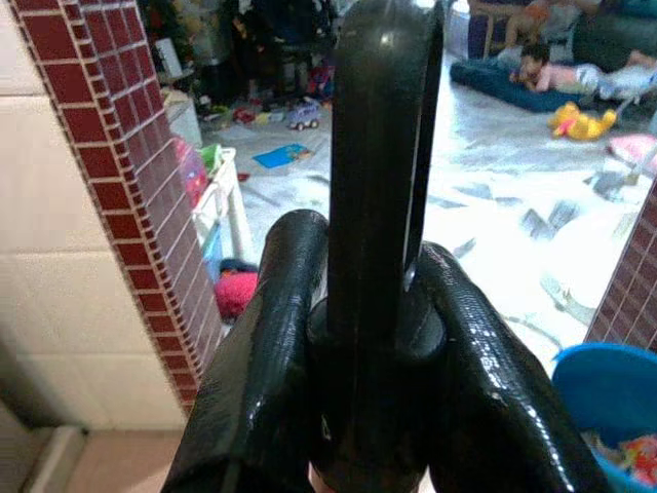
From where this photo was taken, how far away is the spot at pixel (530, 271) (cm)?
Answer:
123.2 cm
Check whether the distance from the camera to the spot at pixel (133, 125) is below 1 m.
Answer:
yep
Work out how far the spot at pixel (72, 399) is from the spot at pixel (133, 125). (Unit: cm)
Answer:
60.8 cm
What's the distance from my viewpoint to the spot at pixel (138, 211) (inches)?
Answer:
23.2 in
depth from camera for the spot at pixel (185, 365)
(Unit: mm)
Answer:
762 mm
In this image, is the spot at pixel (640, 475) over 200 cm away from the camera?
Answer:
nope
